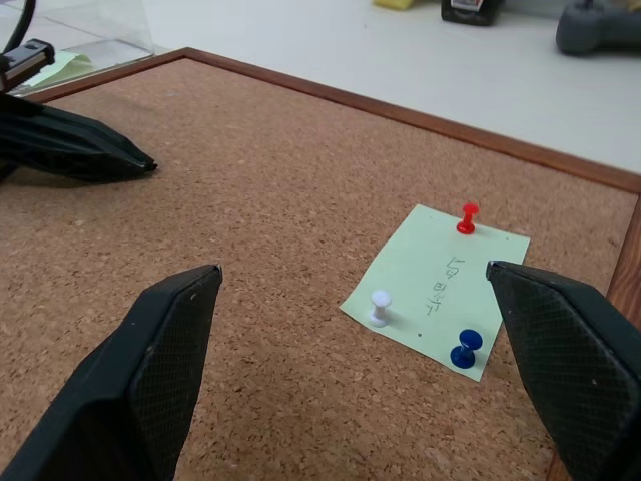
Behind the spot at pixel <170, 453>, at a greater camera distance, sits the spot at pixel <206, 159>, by 6.1 inches.
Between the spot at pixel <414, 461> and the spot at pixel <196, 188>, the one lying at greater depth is the spot at pixel <196, 188>.
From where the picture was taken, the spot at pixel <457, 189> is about 7.8 inches away.
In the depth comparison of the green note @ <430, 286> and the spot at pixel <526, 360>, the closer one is the spot at pixel <526, 360>.
